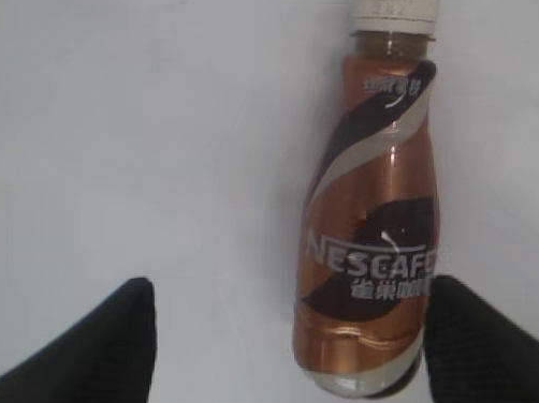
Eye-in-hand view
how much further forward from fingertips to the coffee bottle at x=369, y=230 80 mm
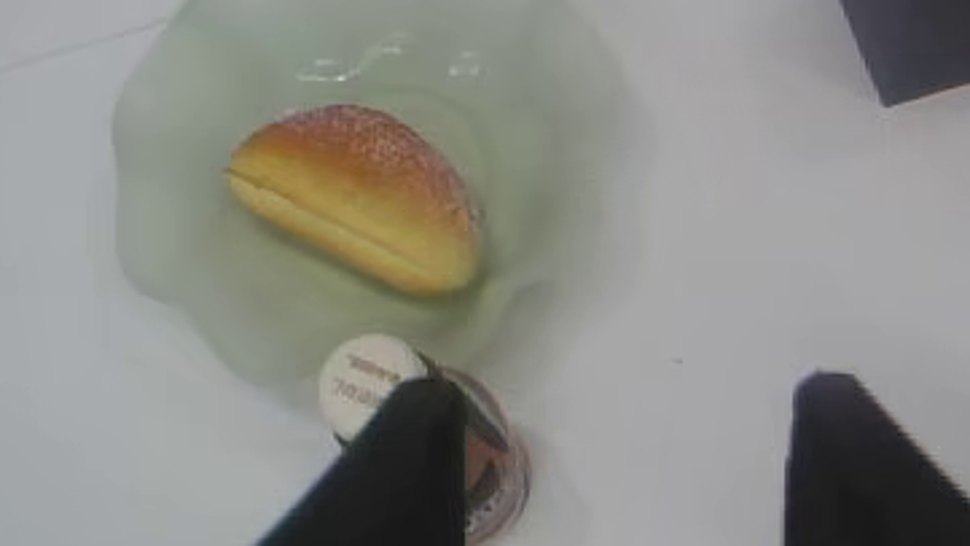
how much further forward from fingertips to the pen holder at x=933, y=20 409 mm
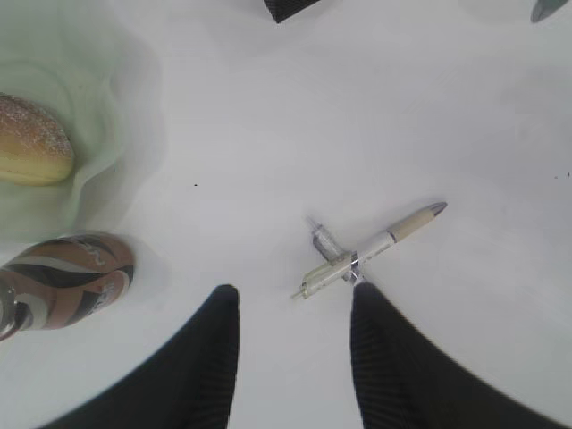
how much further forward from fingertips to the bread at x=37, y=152 199 mm
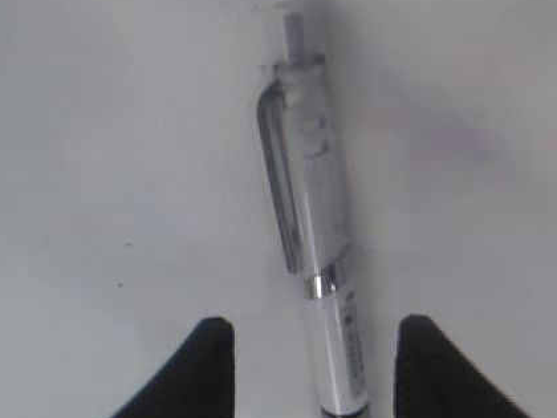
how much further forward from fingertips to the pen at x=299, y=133 23 mm
